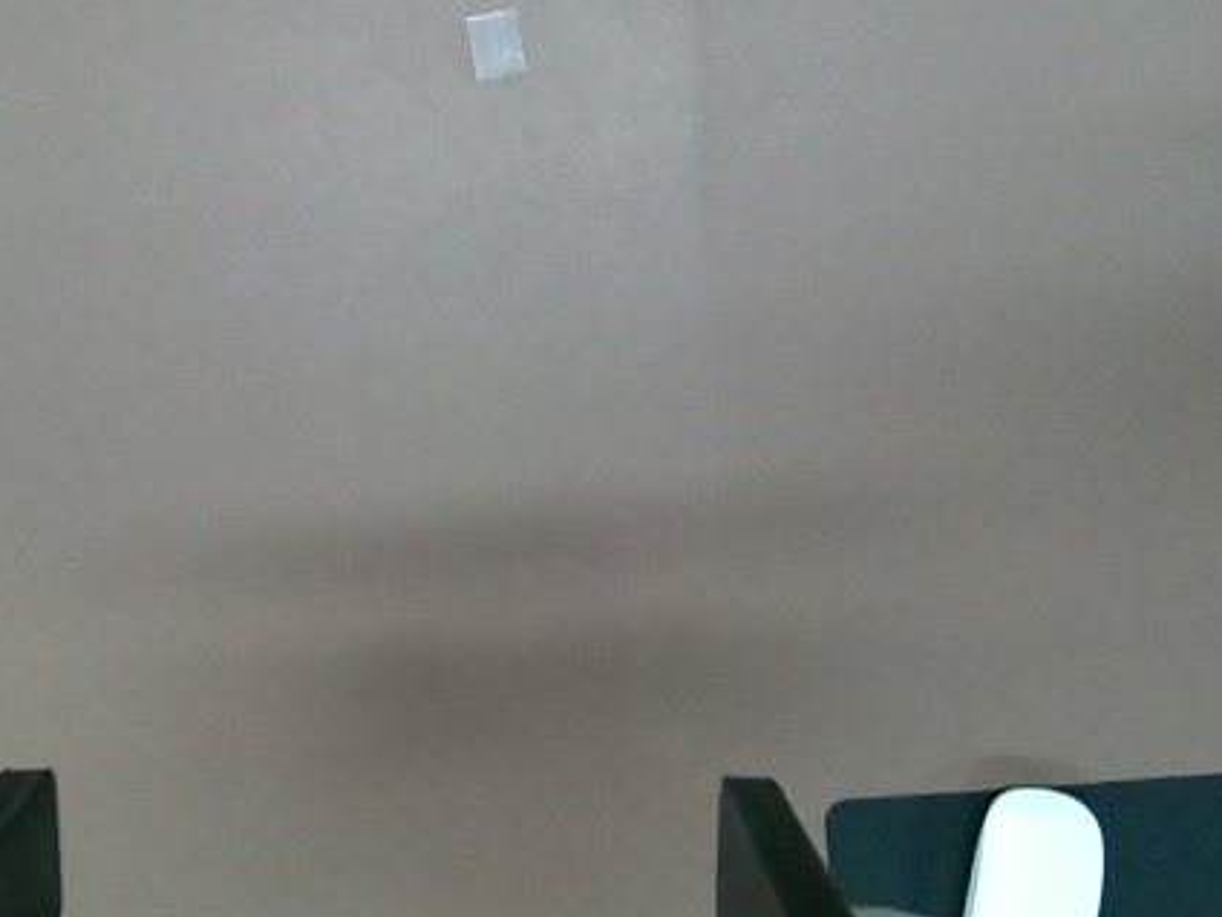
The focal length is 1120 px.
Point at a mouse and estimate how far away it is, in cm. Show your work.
Location: (1038, 869)
Endpoints: (968, 886), (1099, 910)
Size in pixels = √((1099 − 968)² + (910 − 886)²) = 133 px
Physical size ≈ 6.3 cm
Depth = focal length × physical size / size in pixels = 1120 × 6.3 / 133 = 53.1 cm
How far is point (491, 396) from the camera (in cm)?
54.1
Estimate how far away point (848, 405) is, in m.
0.530
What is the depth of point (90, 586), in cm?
56.3
